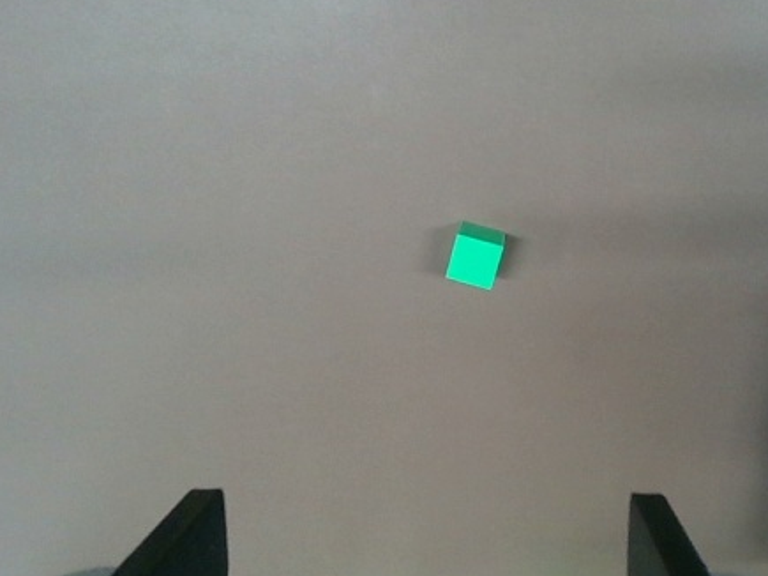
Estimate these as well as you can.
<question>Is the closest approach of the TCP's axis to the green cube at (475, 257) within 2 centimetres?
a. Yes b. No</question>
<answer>b. No</answer>
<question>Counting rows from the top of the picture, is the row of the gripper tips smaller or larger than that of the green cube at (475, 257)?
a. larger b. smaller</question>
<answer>a. larger</answer>
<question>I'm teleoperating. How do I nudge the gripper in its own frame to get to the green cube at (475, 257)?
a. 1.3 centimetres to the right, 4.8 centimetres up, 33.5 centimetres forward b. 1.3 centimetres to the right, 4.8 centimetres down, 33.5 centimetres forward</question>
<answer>a. 1.3 centimetres to the right, 4.8 centimetres up, 33.5 centimetres forward</answer>
